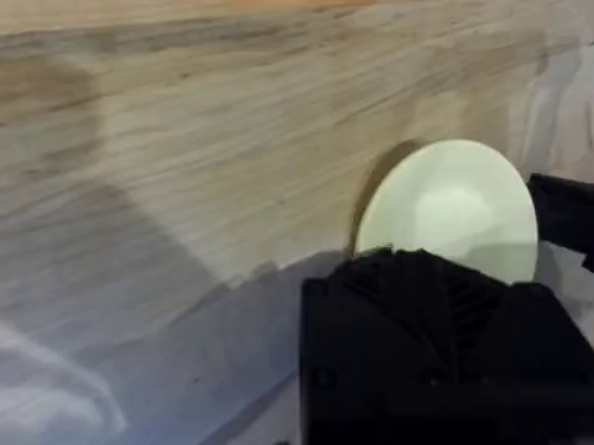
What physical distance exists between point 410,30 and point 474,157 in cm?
7.0

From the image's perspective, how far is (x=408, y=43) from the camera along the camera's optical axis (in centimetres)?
22.0

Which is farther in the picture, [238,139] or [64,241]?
[238,139]

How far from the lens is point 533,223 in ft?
0.703

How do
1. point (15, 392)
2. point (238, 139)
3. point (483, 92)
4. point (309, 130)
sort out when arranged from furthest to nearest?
point (483, 92), point (309, 130), point (238, 139), point (15, 392)

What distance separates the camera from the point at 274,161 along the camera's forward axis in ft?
0.555

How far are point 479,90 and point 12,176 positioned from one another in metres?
0.246

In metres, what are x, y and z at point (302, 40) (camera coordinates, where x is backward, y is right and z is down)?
(-0.174, 0.002, -0.070)

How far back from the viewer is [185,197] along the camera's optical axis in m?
0.146

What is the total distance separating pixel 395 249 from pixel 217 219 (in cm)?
8.3

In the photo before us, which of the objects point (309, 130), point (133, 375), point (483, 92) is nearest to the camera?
point (133, 375)

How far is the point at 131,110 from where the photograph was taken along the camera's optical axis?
0.434 feet

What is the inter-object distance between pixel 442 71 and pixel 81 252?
200 millimetres

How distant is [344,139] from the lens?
194mm

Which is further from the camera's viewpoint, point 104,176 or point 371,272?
point 371,272

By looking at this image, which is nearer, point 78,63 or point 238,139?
point 78,63

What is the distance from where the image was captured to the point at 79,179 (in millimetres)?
124

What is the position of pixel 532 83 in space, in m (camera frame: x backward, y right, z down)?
(-0.318, 0.164, -0.097)

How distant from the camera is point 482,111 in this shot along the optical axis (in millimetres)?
272

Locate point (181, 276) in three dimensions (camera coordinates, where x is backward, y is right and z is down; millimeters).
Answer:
(-146, -38, 18)

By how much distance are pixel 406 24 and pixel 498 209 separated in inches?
3.86

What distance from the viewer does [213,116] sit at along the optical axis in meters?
0.151

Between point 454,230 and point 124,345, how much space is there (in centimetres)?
14.7
